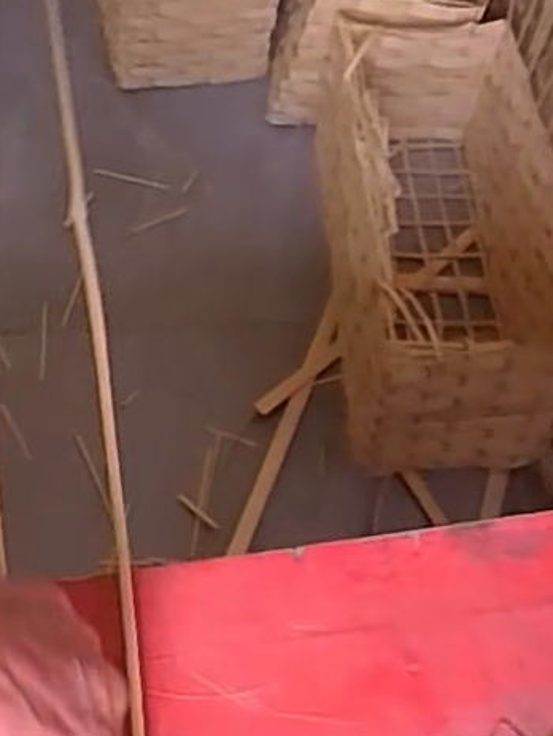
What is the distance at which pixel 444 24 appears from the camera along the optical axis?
1069 mm

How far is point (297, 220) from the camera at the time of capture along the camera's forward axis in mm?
1136

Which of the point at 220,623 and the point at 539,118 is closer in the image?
the point at 220,623

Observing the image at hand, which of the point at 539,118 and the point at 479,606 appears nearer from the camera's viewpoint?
the point at 479,606

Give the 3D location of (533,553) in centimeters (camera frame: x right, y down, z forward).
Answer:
(11.2, 8.1, 45.5)

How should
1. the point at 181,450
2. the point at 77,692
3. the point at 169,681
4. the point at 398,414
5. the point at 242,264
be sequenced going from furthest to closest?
the point at 242,264 > the point at 181,450 > the point at 398,414 > the point at 169,681 > the point at 77,692

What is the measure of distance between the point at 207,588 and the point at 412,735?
4.01 inches

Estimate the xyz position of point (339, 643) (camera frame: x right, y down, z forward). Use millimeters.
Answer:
(26, 115, 430)

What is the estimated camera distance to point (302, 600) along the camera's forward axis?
0.437 m

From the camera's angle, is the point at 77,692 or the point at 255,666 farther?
the point at 255,666

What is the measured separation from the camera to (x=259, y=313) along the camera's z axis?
1.082 meters

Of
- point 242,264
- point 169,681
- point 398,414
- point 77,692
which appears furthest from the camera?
point 242,264

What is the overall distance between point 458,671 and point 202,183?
2.695ft

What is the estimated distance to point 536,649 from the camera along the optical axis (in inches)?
17.20

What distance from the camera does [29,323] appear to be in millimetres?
1063

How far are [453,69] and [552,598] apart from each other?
789 mm

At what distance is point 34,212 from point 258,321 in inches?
10.12

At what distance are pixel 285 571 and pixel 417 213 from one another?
0.814 metres

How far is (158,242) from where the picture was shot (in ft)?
3.689

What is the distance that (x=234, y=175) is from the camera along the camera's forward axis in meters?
1.181

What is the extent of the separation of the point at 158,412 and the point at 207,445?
0.207 feet

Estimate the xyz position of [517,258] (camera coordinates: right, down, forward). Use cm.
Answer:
(24.5, -11.2, 106.4)

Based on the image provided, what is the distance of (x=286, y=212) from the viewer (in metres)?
1.146
